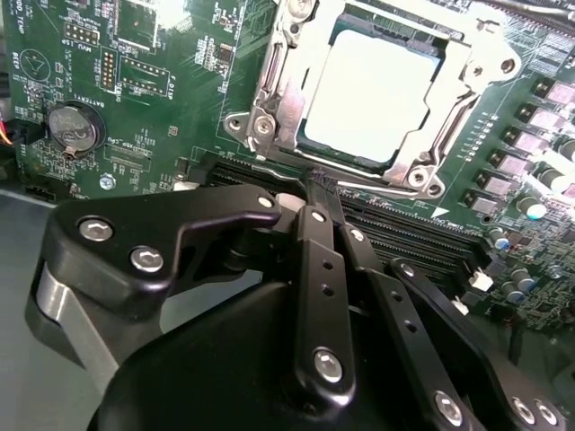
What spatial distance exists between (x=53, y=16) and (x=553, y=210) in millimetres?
228

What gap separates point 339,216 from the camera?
0.129m

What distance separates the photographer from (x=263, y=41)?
13.5cm

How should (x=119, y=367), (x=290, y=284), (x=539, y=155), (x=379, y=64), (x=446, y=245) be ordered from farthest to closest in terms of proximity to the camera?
(x=446, y=245)
(x=539, y=155)
(x=379, y=64)
(x=290, y=284)
(x=119, y=367)

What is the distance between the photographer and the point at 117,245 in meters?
0.072

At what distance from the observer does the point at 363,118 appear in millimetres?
140

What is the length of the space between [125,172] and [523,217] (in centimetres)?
18.9

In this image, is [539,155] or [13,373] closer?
[13,373]

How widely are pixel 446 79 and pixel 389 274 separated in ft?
0.252

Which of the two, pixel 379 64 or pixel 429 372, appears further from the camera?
pixel 379 64

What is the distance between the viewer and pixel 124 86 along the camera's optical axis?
0.147 metres

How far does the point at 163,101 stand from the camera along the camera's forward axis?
0.489 feet

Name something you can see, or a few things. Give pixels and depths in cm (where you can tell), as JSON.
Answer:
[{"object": "thin wire locking lever", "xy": [358, 187]}, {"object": "metal cpu cover", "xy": [270, 85], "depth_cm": 13.7}]

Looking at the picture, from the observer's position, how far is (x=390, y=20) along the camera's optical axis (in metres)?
0.126

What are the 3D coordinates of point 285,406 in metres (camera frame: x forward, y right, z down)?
(0.061, 0.000, 0.034)

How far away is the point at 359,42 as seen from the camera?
4.95 inches

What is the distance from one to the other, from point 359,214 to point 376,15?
0.270 ft

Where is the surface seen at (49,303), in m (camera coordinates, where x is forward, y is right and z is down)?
(0.072, -0.049, 0.019)
